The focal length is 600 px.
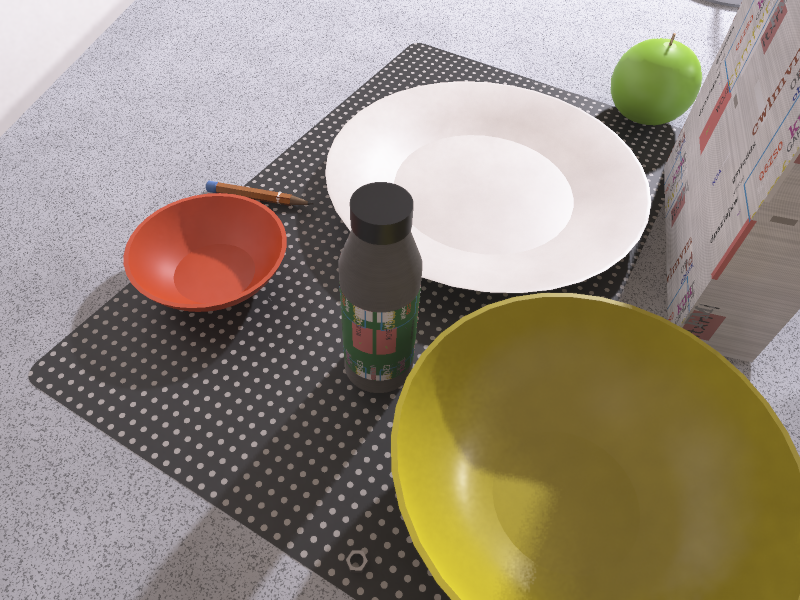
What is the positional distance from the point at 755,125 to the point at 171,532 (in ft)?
1.283

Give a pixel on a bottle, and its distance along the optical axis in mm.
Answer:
[380,288], 299 mm

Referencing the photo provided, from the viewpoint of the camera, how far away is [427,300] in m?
0.424

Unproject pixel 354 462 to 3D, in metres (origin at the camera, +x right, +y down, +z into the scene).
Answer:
(-0.026, 0.093, 0.346)

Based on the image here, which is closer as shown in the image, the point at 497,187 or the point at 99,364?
the point at 99,364

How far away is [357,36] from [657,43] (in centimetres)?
30.5

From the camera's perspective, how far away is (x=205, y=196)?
437mm

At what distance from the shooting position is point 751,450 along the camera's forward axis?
1.019 ft

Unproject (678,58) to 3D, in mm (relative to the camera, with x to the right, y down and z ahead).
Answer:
(237, -205, 513)

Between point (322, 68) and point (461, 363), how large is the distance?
39.5cm

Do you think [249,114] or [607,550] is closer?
[607,550]

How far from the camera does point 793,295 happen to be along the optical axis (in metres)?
0.349

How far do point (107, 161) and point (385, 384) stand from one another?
0.321 metres

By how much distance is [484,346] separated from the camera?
350 mm

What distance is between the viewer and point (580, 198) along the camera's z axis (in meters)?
0.489

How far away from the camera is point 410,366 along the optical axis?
37.4cm

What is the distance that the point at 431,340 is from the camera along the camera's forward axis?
1.319 ft

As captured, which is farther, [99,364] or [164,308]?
[164,308]

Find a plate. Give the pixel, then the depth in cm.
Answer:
(497, 183), 50.0 cm
